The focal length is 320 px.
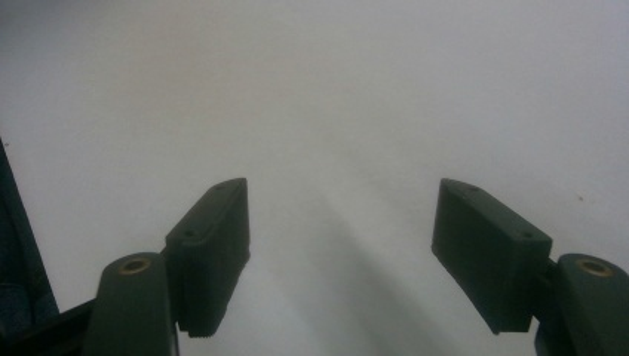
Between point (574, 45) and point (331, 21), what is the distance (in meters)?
0.163

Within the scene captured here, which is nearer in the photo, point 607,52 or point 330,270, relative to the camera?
point 330,270

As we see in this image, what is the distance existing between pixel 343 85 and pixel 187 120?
0.331ft

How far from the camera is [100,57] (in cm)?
23.8

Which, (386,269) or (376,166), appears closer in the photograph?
(386,269)

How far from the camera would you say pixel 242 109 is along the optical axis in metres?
0.203

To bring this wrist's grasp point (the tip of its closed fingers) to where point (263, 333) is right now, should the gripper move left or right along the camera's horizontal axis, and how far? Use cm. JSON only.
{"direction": "left", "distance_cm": 3.1}

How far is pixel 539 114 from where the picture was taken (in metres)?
0.186

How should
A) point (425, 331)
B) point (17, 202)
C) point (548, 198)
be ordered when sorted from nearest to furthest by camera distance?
1. point (425, 331)
2. point (548, 198)
3. point (17, 202)

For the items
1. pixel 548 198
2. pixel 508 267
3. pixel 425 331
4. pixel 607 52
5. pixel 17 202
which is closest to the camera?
pixel 508 267

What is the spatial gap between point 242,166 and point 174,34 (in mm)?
136

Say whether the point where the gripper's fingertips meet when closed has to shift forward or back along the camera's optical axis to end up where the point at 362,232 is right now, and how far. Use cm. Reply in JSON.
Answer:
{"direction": "forward", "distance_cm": 4.7}

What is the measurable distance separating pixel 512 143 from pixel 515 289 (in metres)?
0.128

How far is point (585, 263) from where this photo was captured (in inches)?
2.80

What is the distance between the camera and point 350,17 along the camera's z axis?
0.238 meters

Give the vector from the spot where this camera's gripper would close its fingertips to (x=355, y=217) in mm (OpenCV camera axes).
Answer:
(12, 13, 51)

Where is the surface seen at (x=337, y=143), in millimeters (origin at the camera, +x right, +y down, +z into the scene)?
(14, -20, 186)

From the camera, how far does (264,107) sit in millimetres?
202

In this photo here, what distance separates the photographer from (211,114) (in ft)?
0.665

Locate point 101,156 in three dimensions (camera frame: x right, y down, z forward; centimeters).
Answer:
(-12.8, -1.3, 19.4)

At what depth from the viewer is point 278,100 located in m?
0.204

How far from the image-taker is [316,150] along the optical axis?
0.604ft

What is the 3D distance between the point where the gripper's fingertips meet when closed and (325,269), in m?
0.054

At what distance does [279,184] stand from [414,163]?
7.4 cm

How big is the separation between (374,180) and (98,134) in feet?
0.569

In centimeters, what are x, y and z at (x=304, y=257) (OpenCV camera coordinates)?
(-0.4, 3.8, 15.6)

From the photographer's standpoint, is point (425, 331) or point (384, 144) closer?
point (425, 331)
